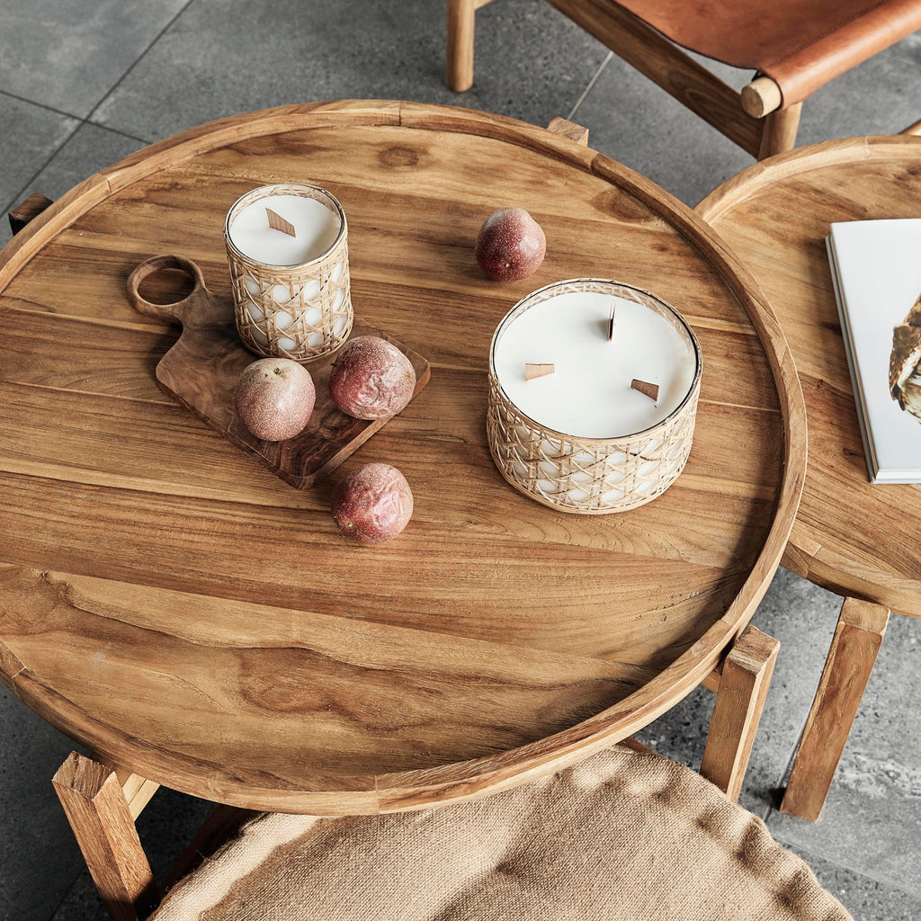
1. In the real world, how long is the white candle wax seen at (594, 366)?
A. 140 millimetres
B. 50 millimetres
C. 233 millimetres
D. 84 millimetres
A.
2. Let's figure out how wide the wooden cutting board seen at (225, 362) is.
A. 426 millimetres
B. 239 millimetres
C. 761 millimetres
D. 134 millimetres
D.
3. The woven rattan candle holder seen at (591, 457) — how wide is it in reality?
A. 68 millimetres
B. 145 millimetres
B.
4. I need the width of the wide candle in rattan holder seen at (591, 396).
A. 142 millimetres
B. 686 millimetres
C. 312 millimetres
A.
